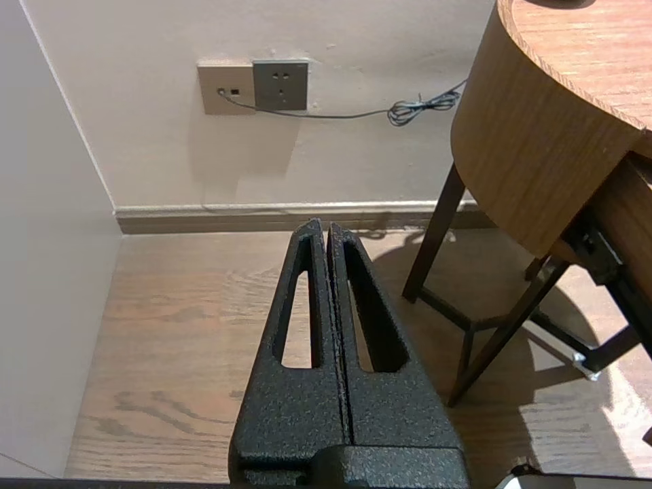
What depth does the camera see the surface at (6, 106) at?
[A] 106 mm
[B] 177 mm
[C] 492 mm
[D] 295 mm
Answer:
[C]
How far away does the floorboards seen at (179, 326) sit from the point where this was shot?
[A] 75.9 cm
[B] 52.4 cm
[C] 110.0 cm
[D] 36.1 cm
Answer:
[A]
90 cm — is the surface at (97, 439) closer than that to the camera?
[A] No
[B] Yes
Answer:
[B]
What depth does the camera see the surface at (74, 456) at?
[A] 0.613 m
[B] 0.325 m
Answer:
[A]
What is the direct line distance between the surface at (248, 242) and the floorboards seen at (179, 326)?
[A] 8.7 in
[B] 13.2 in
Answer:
[A]
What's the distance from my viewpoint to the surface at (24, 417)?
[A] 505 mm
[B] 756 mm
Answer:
[A]
